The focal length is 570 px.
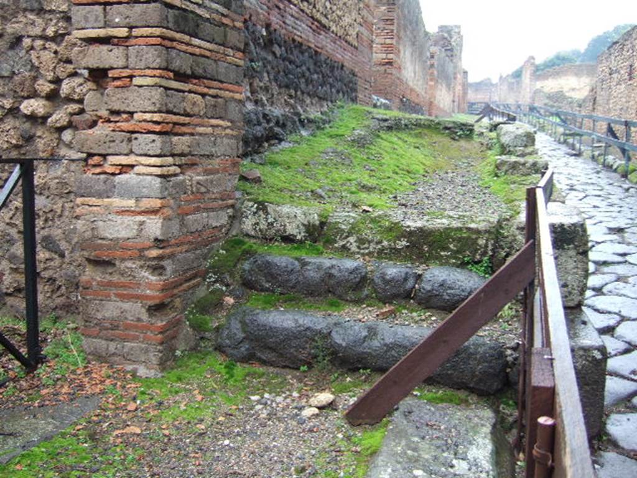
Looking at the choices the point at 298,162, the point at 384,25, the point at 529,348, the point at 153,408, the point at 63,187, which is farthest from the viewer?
the point at 384,25

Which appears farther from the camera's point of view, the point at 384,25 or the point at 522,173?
the point at 384,25

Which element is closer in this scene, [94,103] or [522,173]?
[94,103]

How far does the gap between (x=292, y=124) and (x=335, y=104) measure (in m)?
1.97

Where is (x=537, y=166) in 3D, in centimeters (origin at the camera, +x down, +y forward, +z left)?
(-84, 656, -253)

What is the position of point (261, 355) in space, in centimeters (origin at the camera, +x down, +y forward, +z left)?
(75, 363, 36)

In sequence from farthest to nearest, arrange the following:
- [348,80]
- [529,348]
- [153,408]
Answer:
[348,80]
[153,408]
[529,348]

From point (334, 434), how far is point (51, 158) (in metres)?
2.43

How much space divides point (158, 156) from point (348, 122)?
5225 mm

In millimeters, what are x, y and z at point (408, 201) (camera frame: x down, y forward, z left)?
(-368, 5508, -872)

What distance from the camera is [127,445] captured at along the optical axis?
9.32ft

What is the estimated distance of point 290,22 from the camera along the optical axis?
670 centimetres

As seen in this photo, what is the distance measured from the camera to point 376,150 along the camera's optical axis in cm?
750

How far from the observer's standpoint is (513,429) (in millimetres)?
3076

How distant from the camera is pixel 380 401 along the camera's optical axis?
2.77 m

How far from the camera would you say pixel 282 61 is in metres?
6.64

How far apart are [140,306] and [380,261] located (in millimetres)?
1628

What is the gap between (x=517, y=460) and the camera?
2.85 meters

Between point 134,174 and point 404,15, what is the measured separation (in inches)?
440

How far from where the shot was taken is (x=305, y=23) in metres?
7.14

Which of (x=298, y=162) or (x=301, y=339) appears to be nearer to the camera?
(x=301, y=339)

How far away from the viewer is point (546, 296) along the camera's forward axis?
160 centimetres

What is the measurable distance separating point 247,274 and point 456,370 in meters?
1.59
